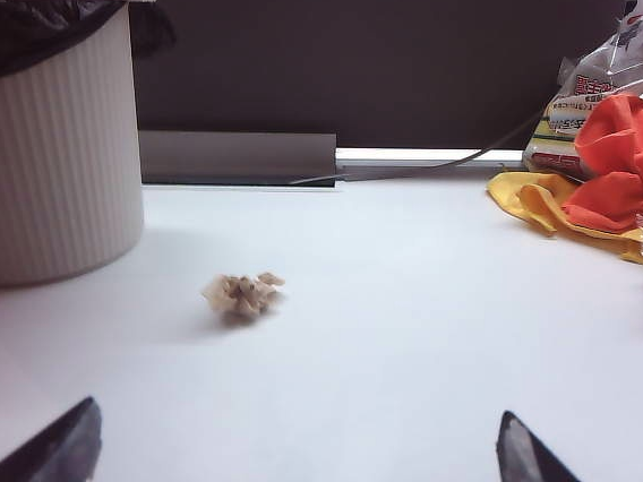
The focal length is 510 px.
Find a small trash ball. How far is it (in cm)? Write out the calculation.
Pixel: (241, 293)
Edges: (242, 277), (243, 316)
Apparent size = √((243 - 242)² + (316 - 277)²) = 39 px
Real size ≈ 3.2 cm
Depth = focal length × real size / apparent size = 510 × 3.2 / 39 = 41.8 cm
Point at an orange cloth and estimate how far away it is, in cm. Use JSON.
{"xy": [640, 172], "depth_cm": 58.4}
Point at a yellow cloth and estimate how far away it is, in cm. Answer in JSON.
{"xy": [543, 205], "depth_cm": 60.4}
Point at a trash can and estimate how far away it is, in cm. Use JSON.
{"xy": [52, 130], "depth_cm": 42.7}
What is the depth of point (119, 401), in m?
0.340
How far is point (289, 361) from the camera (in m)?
0.378
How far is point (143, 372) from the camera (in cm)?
36.5
